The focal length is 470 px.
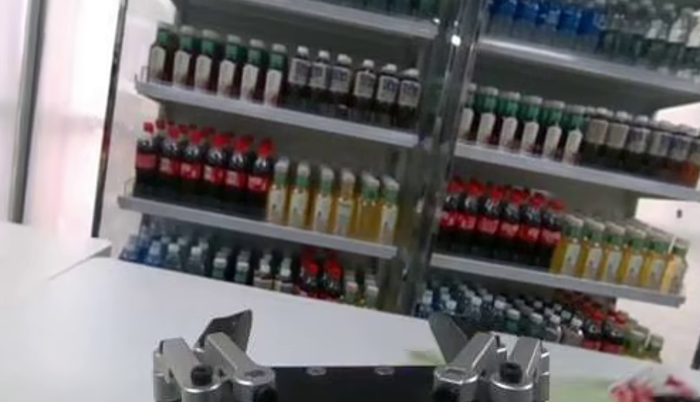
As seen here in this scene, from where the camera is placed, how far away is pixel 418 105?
152.5cm

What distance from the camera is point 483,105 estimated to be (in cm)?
154.1

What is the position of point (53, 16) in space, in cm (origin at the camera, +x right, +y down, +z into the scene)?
(-132.5, -82.4, 199.0)

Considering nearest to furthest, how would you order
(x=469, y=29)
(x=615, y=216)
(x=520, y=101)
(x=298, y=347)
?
(x=298, y=347)
(x=469, y=29)
(x=520, y=101)
(x=615, y=216)

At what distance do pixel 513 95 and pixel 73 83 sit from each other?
6.127ft

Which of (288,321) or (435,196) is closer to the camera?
(288,321)

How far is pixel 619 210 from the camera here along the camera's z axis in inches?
76.16

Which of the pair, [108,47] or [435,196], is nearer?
[435,196]

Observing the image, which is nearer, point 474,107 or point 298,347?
point 298,347

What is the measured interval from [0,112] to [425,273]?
189.8cm

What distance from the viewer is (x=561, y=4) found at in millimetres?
1551

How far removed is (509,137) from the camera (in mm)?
1553

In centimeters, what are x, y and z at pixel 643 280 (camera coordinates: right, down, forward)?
(96.8, 26.4, 161.6)

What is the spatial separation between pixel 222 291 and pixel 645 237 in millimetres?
1503

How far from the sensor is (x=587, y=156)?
1605 millimetres

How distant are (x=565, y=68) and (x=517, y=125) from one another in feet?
0.73

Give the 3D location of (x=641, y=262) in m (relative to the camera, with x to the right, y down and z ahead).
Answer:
(0.950, 0.201, 1.603)

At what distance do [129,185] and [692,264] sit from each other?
6.132 feet

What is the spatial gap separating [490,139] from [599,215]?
60.5 cm

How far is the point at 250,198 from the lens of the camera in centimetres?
147.9

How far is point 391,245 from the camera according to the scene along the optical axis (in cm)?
150.7

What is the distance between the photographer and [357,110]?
4.963ft

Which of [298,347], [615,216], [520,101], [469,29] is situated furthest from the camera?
[615,216]
